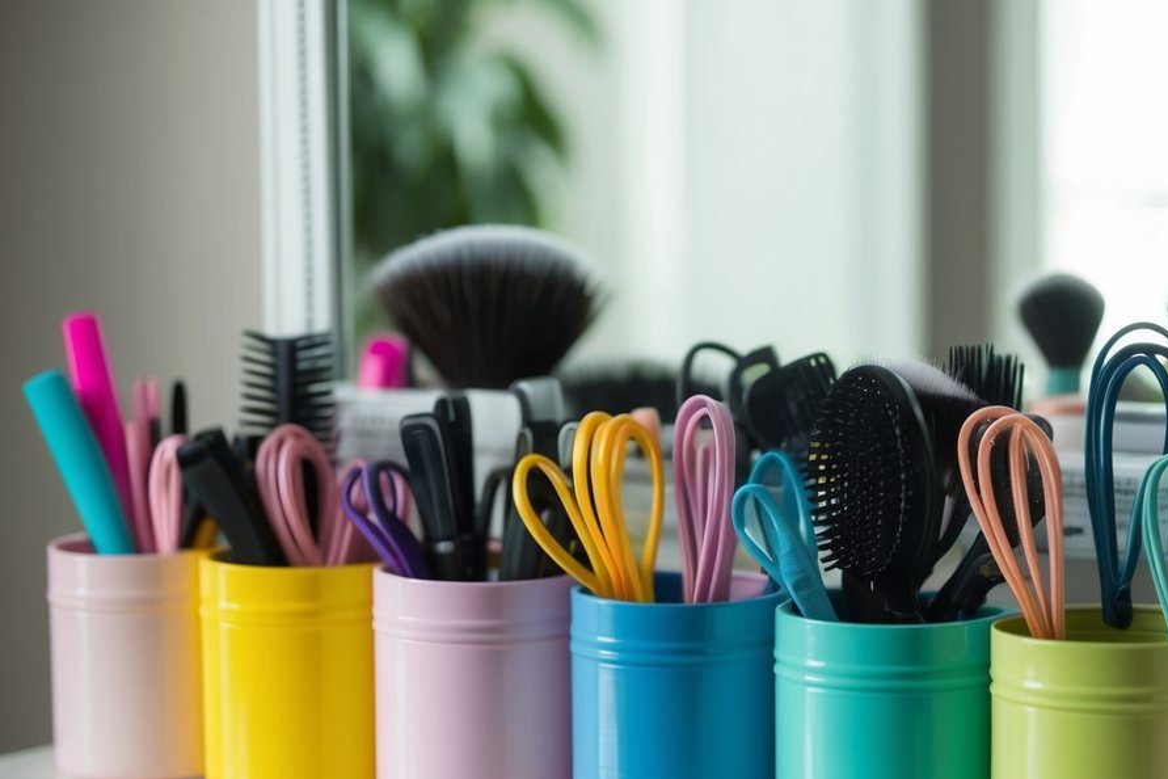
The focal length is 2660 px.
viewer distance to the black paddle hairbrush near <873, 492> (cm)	100.7
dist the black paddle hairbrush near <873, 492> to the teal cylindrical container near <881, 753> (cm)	9.8
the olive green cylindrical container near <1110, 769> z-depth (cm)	96.6
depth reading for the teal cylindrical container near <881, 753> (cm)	100.1
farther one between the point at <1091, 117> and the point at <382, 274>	point at <382, 274>
